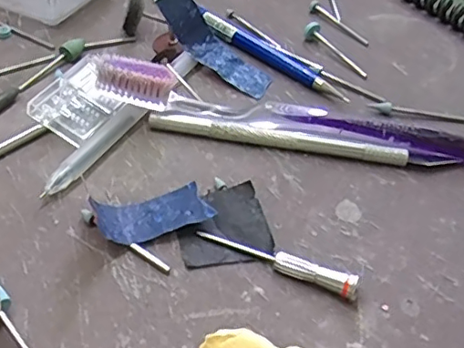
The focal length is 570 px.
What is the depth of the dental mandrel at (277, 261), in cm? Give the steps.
Endpoints: (197, 235), (358, 289)
True size ~ 6.2 cm
Size in pixels = sqrt((358 - 197)**2 + (289 - 235)**2) = 170 px
Distance from the camera = focal length * true size / size in pixels = 570 * 6.2 / 170 = 20.8 cm
